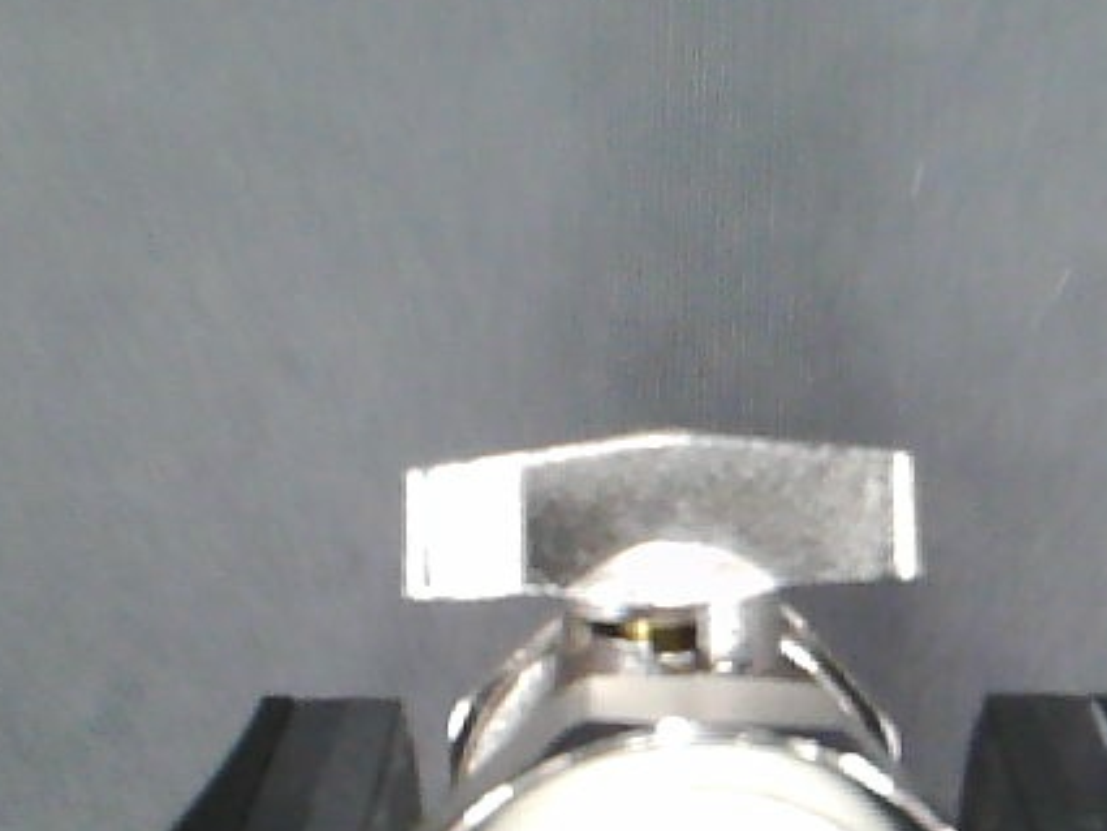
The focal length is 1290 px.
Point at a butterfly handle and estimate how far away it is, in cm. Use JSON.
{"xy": [662, 519], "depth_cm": 10.9}
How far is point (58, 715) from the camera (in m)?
0.289
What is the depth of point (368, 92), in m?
0.334
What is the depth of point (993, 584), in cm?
30.6
